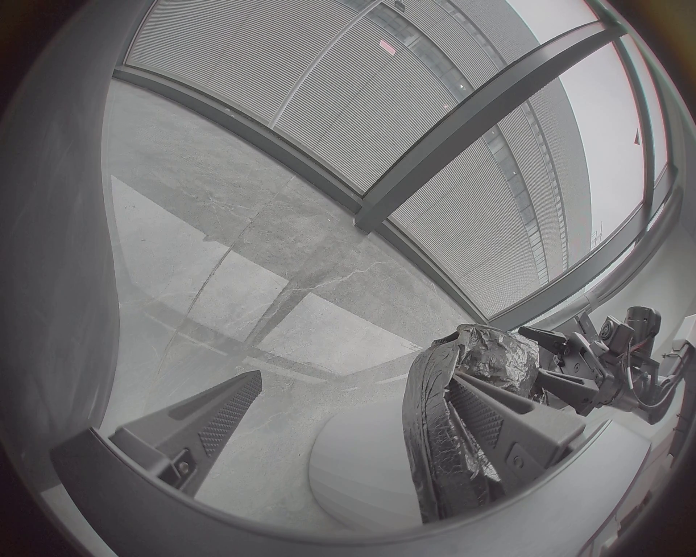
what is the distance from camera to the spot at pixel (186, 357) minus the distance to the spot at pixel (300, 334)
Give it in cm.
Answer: -12.2 centimeters
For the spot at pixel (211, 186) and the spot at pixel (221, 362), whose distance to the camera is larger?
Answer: the spot at pixel (211, 186)
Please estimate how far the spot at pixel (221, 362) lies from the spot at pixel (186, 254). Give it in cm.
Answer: 16.2 centimeters
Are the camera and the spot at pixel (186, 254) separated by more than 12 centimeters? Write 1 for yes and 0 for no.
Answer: 1
